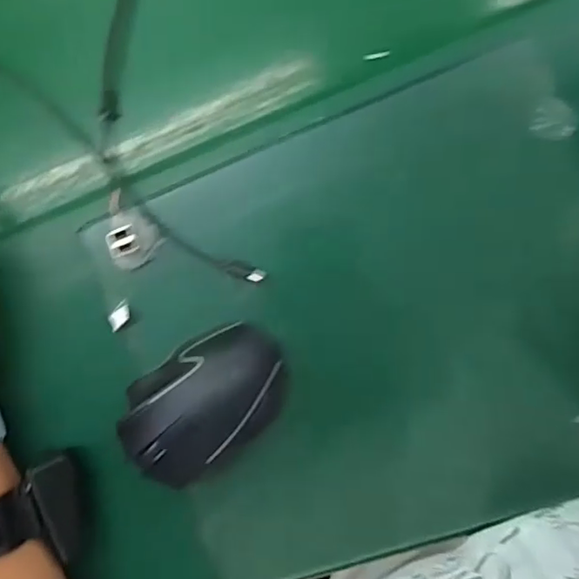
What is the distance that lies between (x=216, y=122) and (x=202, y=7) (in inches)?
6.89

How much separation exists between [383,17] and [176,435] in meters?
0.38

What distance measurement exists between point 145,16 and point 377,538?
1.645 feet

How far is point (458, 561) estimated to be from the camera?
0.37 metres

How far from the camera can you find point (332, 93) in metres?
0.38

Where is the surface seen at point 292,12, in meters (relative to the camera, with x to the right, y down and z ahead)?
(-0.003, -0.240, 0.508)

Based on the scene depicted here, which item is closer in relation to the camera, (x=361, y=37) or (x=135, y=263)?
(x=135, y=263)

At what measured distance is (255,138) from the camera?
1.250ft

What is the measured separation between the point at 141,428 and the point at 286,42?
1.180ft

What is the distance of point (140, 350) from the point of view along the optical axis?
37.6cm

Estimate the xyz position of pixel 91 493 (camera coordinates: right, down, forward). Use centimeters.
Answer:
(-13.9, 14.1, 37.6)

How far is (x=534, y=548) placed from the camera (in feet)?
1.06

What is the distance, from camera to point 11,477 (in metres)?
0.36

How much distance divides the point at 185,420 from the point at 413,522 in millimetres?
263

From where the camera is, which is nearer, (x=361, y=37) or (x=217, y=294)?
(x=217, y=294)

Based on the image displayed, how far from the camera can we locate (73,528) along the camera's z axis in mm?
373

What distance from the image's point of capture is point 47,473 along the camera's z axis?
357 mm

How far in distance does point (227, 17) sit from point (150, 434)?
14.57 inches

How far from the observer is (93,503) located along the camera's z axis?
0.38m

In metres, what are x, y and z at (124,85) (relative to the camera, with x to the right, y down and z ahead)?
(-0.152, -0.183, 0.501)
